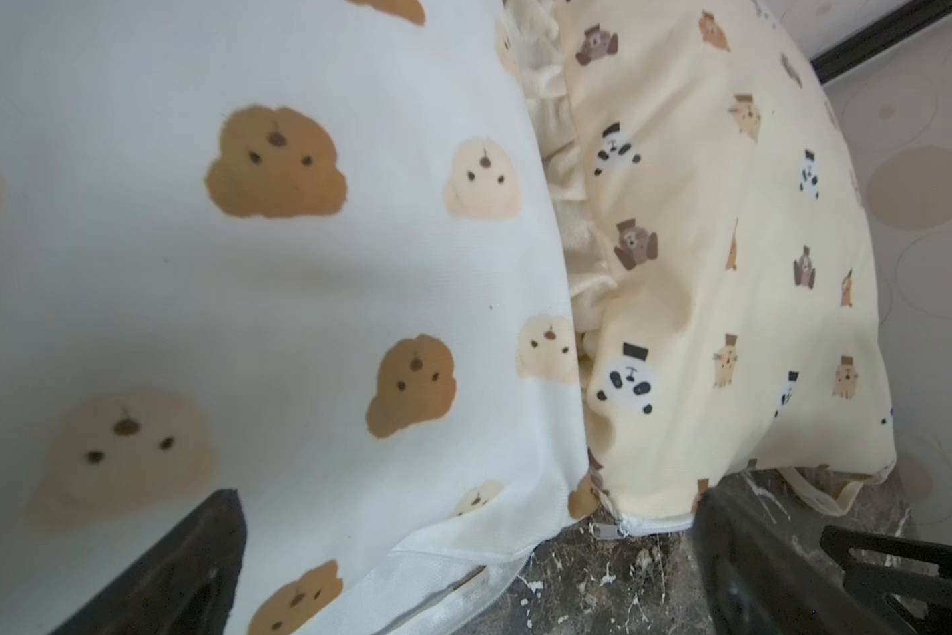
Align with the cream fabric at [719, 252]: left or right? right
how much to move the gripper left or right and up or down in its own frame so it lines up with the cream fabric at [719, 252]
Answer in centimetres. 14.2 right / 2.3 down
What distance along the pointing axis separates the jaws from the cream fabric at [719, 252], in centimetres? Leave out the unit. 16.6
